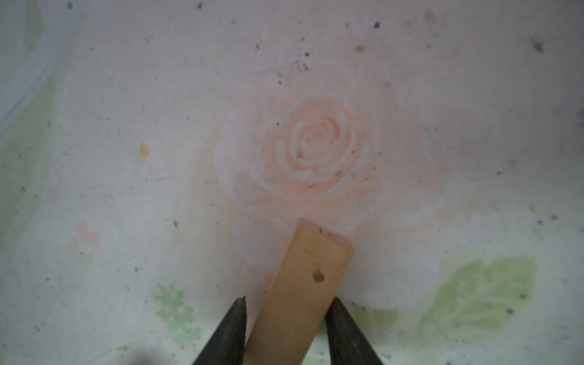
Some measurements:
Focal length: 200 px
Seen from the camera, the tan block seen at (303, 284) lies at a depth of 3.3 in.
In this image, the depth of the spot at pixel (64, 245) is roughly 4.6 in.
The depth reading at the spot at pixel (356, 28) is 3.3 in.
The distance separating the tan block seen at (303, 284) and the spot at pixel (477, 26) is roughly 4.5 in.
